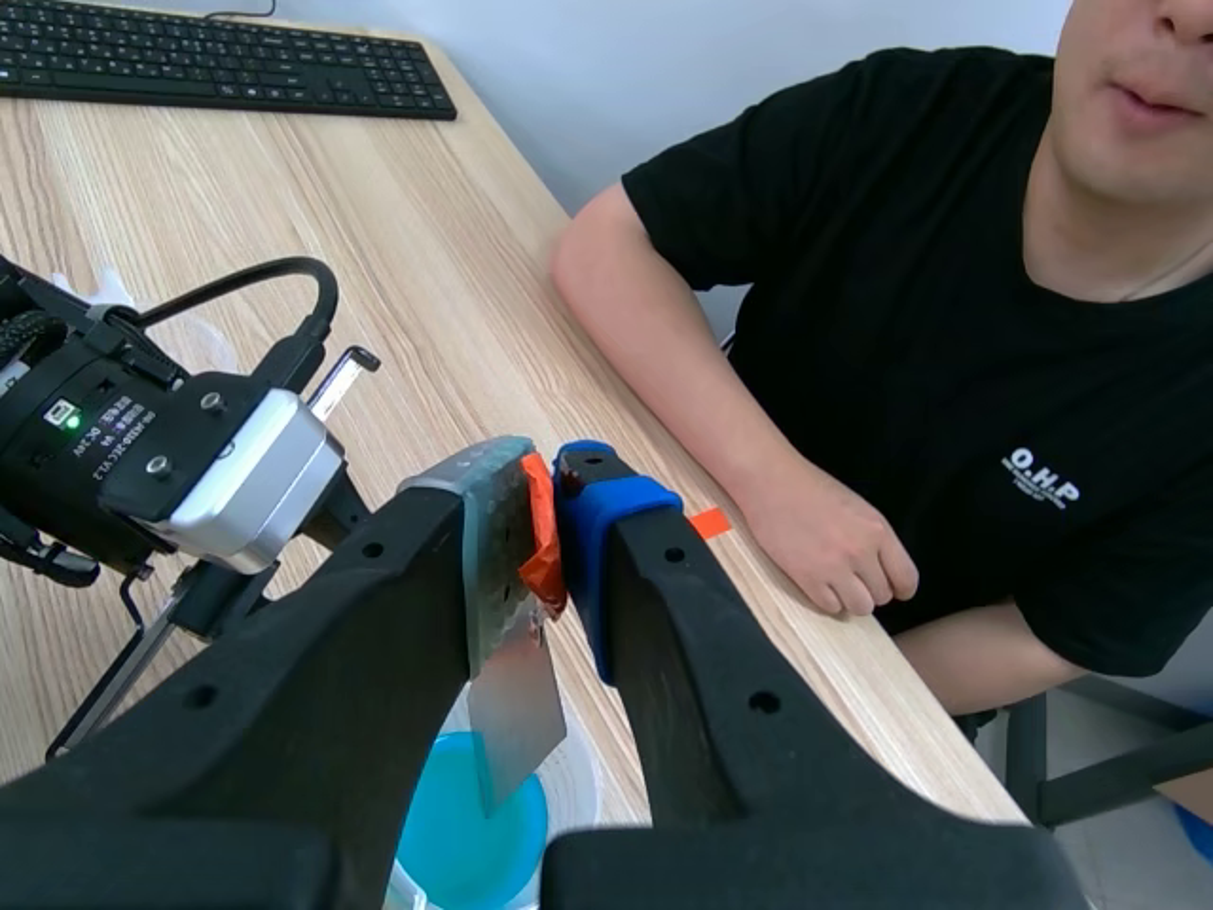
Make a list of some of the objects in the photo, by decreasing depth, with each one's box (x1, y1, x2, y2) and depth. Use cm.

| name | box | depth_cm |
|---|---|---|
| black chair | [1006, 677, 1213, 828] | 110.7 |
| black keyboard | [0, 0, 457, 119] | 56.7 |
| blue plastic lid | [396, 732, 548, 910] | 33.8 |

